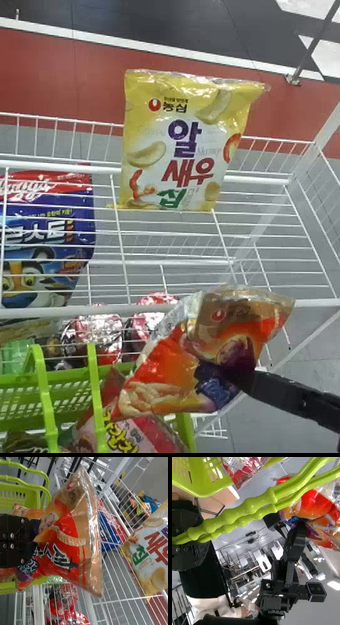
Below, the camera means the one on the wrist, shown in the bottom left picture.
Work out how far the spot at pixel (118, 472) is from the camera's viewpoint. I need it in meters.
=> 0.599 meters
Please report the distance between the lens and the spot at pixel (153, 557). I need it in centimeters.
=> 32.1 centimeters
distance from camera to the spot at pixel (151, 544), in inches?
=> 12.9 inches
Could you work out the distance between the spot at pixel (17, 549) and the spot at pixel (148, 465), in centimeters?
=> 210.7 centimeters
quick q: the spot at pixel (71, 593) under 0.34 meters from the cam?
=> nope
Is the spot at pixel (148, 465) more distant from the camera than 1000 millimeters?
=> yep
